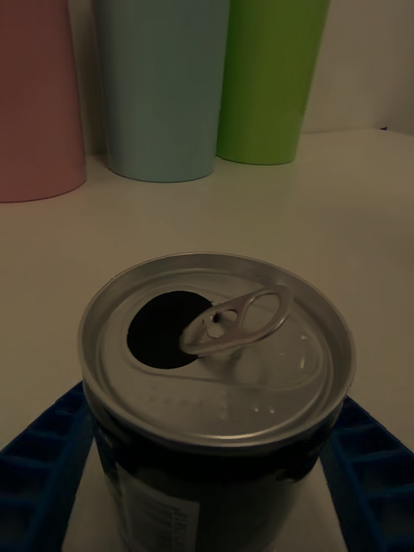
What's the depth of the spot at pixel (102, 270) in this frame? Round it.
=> 0.26 m
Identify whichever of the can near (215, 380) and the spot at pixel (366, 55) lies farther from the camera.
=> the spot at pixel (366, 55)
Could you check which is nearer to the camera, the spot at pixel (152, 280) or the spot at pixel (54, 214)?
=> the spot at pixel (152, 280)
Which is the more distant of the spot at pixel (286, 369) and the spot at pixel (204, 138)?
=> the spot at pixel (204, 138)
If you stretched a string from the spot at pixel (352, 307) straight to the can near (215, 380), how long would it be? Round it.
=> 0.20 m
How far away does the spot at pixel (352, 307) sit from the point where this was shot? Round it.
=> 0.24 m
